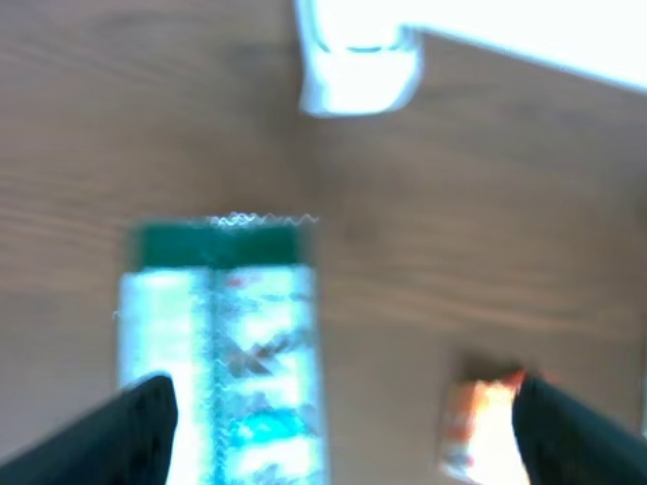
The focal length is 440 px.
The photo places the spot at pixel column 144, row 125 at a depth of 15in.
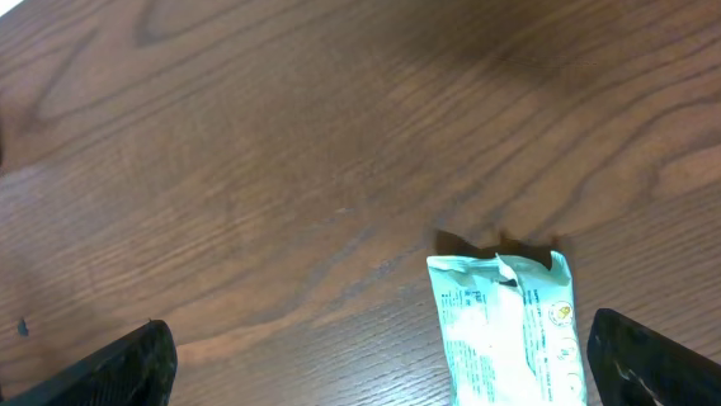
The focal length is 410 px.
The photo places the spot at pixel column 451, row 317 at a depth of 9in.
